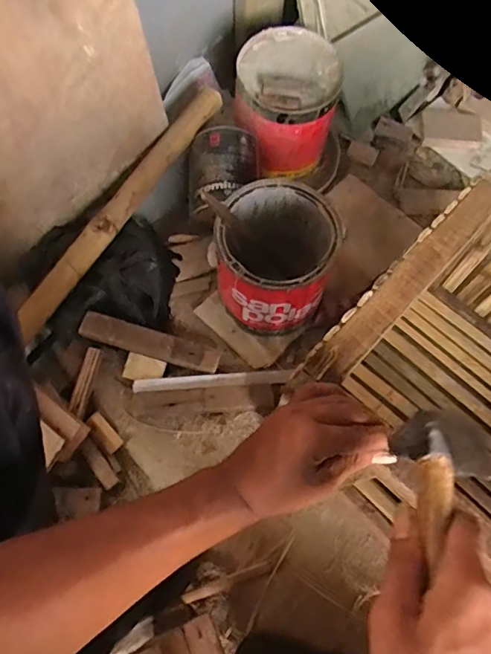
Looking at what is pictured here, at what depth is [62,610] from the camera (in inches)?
10.97

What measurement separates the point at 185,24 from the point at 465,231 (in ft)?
1.834

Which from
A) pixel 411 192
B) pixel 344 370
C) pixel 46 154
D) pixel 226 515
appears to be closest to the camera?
pixel 226 515

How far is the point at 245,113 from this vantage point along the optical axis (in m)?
0.729

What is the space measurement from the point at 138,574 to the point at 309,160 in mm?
683

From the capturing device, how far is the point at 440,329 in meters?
0.700

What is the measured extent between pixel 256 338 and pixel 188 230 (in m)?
0.204

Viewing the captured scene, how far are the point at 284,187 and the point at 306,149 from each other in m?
0.173

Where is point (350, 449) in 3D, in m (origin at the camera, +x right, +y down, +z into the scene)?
(0.078, 0.090, 0.376)

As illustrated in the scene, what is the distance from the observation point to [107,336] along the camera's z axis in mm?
686

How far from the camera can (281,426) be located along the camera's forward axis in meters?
0.374

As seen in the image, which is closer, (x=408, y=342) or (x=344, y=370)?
(x=344, y=370)

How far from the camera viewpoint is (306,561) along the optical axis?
2.037 feet

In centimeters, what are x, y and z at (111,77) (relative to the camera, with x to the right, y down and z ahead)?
(-16.8, -31.4, 64.2)

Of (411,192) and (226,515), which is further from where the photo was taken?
(411,192)

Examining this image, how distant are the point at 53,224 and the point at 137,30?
0.908 feet

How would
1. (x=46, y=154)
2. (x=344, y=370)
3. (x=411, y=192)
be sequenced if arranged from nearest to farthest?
(x=344, y=370) < (x=46, y=154) < (x=411, y=192)

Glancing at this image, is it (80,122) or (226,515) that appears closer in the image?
(226,515)

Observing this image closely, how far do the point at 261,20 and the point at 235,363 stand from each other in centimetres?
54.6

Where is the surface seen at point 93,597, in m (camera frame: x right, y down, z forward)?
(-0.088, 0.157, 0.295)

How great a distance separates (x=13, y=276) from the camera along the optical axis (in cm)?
73.3

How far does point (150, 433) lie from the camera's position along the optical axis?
68.5 centimetres

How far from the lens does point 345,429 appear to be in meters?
0.379
